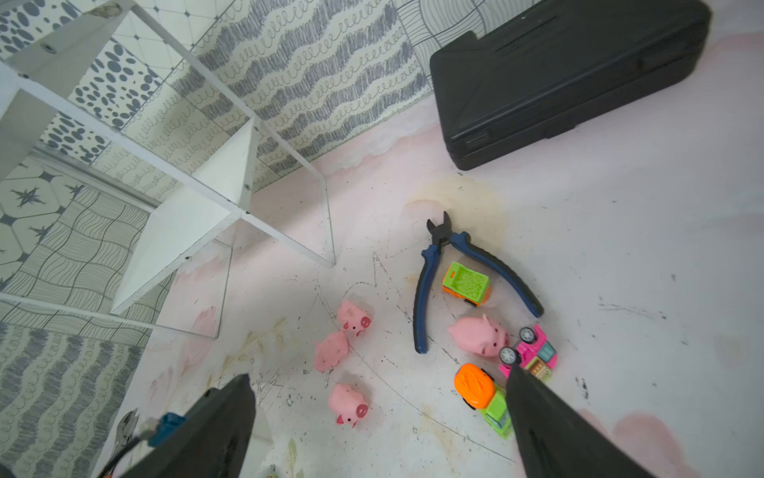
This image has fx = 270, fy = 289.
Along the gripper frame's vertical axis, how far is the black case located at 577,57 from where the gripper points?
11.6 centimeters up

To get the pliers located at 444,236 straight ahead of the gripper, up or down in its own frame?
down

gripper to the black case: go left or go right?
right

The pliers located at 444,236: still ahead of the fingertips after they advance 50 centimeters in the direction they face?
no

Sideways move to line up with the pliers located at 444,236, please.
7.4 centimeters to the right

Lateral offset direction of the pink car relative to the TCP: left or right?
right

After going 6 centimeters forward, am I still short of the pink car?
yes

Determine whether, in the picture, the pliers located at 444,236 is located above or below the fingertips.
above

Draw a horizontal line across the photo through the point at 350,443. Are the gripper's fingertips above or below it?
above

